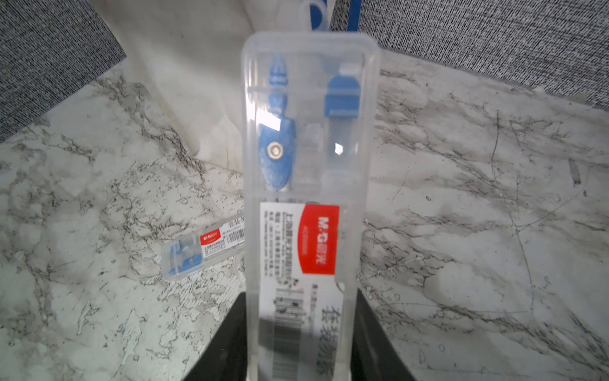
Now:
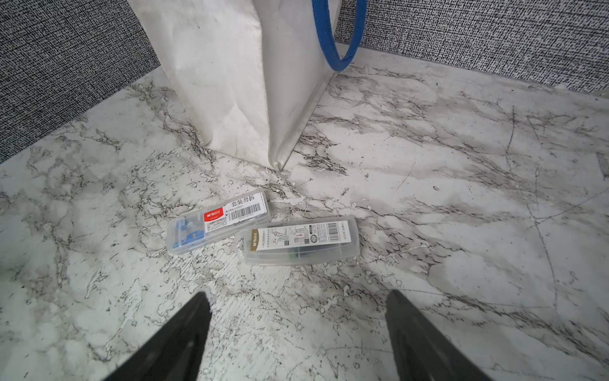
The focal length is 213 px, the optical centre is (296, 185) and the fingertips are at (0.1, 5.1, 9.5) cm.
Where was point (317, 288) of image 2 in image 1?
[321, 308]
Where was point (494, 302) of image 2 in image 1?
[481, 310]
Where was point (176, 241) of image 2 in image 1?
[172, 267]
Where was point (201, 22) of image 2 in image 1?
[185, 31]
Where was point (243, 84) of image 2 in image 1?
[234, 96]
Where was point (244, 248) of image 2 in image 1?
[245, 270]
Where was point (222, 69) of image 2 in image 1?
[209, 80]
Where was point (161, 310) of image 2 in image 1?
[164, 341]
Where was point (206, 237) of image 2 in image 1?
[204, 262]
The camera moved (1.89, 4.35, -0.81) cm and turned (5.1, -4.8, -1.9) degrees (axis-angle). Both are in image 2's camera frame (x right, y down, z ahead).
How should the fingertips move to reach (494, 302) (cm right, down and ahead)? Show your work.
In image 1: (481, 310)
Lens distortion: small
With the camera's turn undone = (481, 310) rotated by (-5.1, 4.8, 1.9) degrees = (523, 357)
Shift in y = 357 − 302 = 55 px
Pixels from centre = 357 − 185 = 172 px
Depth = (focal length × move down − pixels from centre × move ahead) ÷ shift = (213 × 4.35 − 172 × (-0.81)) ÷ 55 = (926.55 − (-139.32)) ÷ 55 = 1065.87 ÷ 55 = 19.4 cm
Right of the camera ≈ 18.0 cm
Down from the camera ≈ 10.0 cm
From the fingertips = (right, down, depth) − fingertips = (18.0, 10.0, 19.4) − (0.1, 5.1, 9.5) = (17.9, 4.9, 9.9) cm
Would the fingertips close on that exact spot? no
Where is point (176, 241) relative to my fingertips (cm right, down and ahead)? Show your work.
In image 1: (172, 267)
Lens distortion: small
With the camera's turn undone = (172, 267) rotated by (-5.1, 4.8, 1.9) degrees = (188, 281)
Shift in y = 281 − 241 = 40 px
Pixels from centre = 281 − 185 = 96 px
Depth = (focal length × move down − pixels from centre × move ahead) ÷ shift = (213 × 4.35 − 96 × (-0.81)) ÷ 40 = (926.55 − (-77.76)) ÷ 40 = 1004.31 ÷ 40 = 25.1 cm
Right of the camera ≈ -14.2 cm
Down from the camera ≈ 6.2 cm
From the fingertips = (right, down, depth) − fingertips = (-14.2, 6.2, 25.1) − (0.1, 5.1, 9.5) = (-14.3, 1.1, 15.6) cm
Would the fingertips close on that exact spot? no
